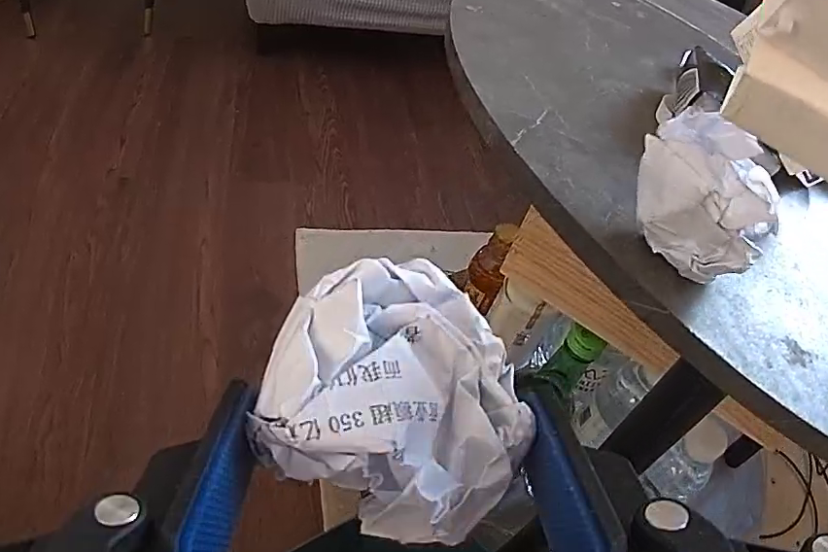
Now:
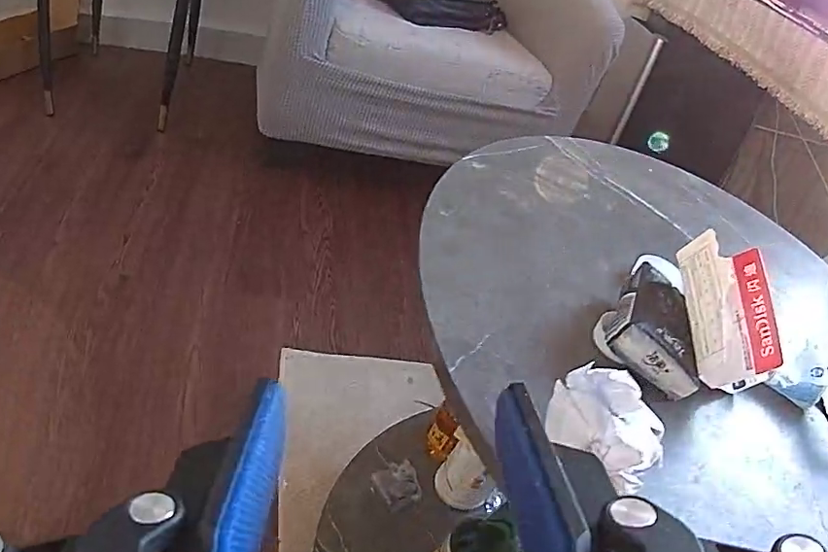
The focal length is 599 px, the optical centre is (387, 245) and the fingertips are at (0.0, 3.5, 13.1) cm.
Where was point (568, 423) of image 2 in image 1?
[672, 179]
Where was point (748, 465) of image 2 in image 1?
out of view
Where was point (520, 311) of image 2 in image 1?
[572, 96]
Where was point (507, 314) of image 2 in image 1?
[560, 97]
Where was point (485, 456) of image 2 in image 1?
[554, 258]
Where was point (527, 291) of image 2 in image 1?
[574, 80]
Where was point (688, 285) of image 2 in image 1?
[753, 60]
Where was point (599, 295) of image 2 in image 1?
[651, 86]
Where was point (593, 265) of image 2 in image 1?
[637, 62]
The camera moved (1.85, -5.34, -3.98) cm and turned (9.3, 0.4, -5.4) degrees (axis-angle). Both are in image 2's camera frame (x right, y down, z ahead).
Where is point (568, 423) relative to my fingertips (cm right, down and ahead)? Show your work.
Same point in image 1: (672, 179)
Lens distortion: too large to triangulate
Depth by eye: about 21.3 cm
Right of the camera: about 6.8 cm
Down from the camera: about 6.8 cm
Offset = (right, down, depth) - fingertips = (6.8, 6.8, 21.3) - (0.0, 3.5, 13.1) = (6.8, 3.3, 8.2) cm
Is that point where the fingertips would close? no
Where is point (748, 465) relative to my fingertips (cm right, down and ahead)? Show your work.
Same point in image 1: out of view, so can't triangulate
Depth by eye: about 25.6 cm
Right of the camera: about 18.9 cm
Down from the camera: about 11.6 cm
Offset = (right, down, depth) - fingertips = (18.9, 11.6, 25.6) - (0.0, 3.5, 13.1) = (18.9, 8.1, 12.5) cm
Is that point where the fingertips would close? no
